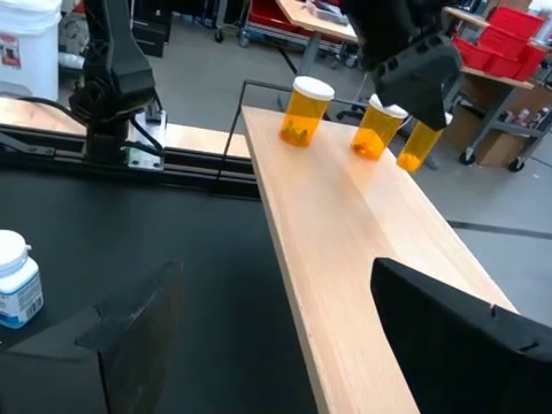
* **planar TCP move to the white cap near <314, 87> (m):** 0.067 to the right, 0.037 up
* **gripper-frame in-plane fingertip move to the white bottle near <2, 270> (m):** 0.202 to the left, 0.095 down
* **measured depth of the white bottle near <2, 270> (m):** 0.295
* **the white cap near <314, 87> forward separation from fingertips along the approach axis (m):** 0.321
